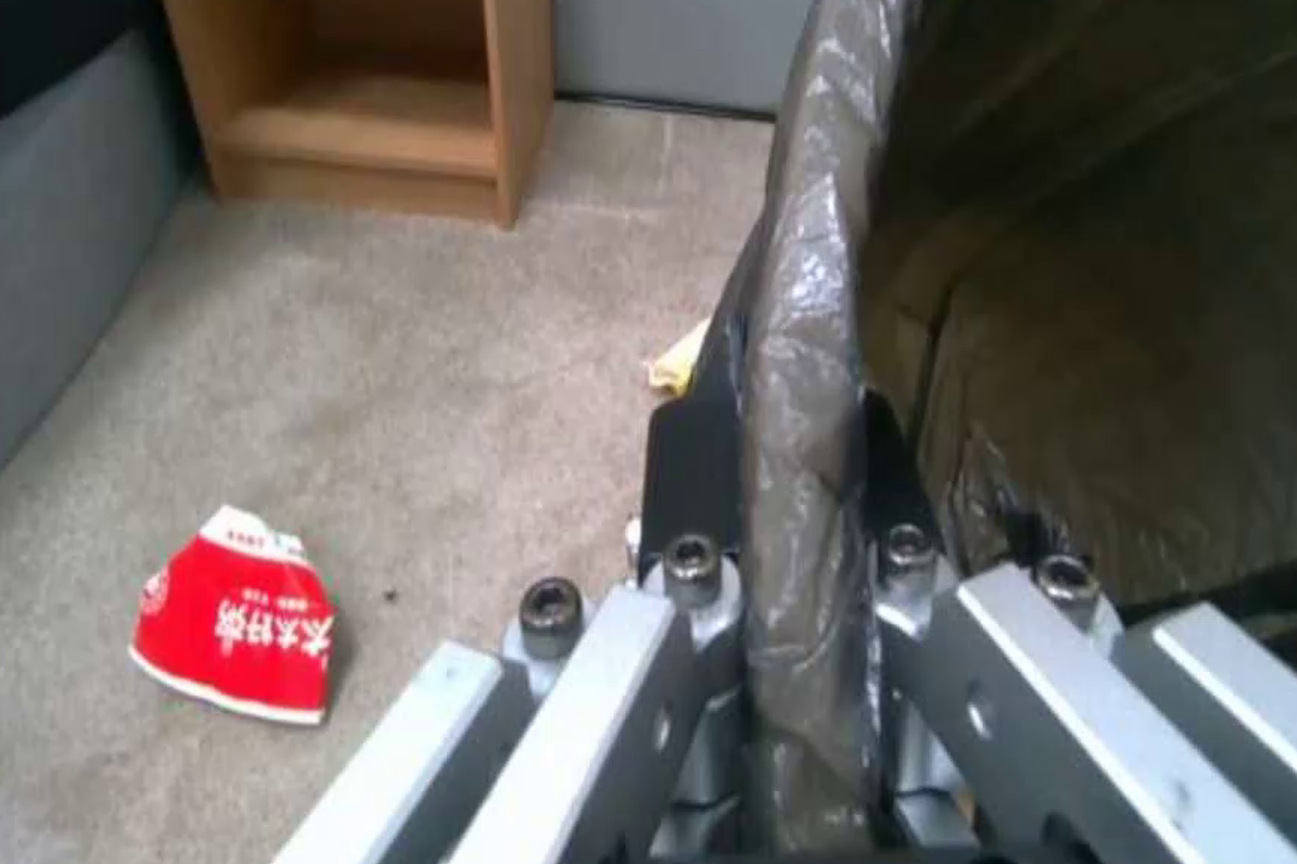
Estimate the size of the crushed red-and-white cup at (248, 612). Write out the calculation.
Physical size ~ 15.3 cm
Opposite edges: (144, 587), (331, 633)
Size in pixels = sqrt((331 - 144)**2 + (633 - 587)**2) = 193 px
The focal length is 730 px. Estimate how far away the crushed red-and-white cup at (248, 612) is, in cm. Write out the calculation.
Distance from the camera = focal length * physical size / size in pixels = 730 * 15.3 / 193 = 57.9 cm
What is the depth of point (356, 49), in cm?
114.7
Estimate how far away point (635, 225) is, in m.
1.001
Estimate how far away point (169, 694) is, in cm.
55.7
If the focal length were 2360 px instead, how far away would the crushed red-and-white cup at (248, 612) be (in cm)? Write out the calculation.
Distance from the camera = focal length * physical size / size in pixels = 2360 * 15.3 / 193 = 187.1 cm
